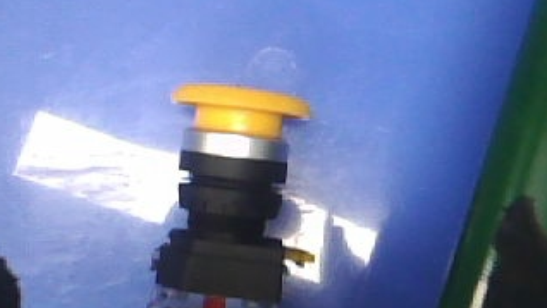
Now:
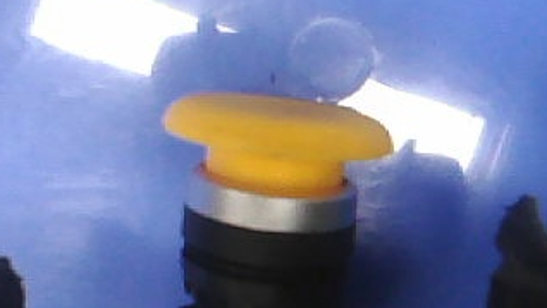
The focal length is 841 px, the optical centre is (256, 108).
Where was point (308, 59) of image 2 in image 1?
[258, 74]
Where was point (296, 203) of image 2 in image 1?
[251, 141]
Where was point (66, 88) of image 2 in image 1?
[99, 91]
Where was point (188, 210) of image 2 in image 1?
[183, 152]
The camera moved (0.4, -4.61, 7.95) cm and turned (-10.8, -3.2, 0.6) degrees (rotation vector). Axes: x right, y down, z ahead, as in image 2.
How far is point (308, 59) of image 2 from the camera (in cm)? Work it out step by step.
Match in image 1: (258, 74)
Lens distortion: small
With the camera's turn undone = (258, 74) rotated by (10.8, 3.2, -0.6) degrees = (305, -88)
Shift in y = -88 - 59 = -147 px
Pixels from centre = -88 - 108 = -196 px
Depth = (focal length * move down - pixels from centre * move ahead) / shift = (841 * (-4.61) - (-196) * 7.95) / (-147) = (-3877.01 - (-1558.2)) / (-147) = -2318.81 / (-147) = 15.8 cm
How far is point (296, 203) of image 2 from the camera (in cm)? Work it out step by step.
Match in image 1: (251, 141)
Lens distortion: small
With the camera's turn undone = (251, 141) rotated by (10.8, 3.2, -0.6) degrees = (298, -19)
Shift in y = -19 - 203 = -222 px
Pixels from centre = -19 - 108 = -127 px
Depth = (focal length * move down - pixels from centre * move ahead) / shift = (841 * (-4.61) - (-127) * 7.95) / (-222) = (-3877.01 - (-1009.65)) / (-222) = -2867.36 / (-222) = 12.9 cm
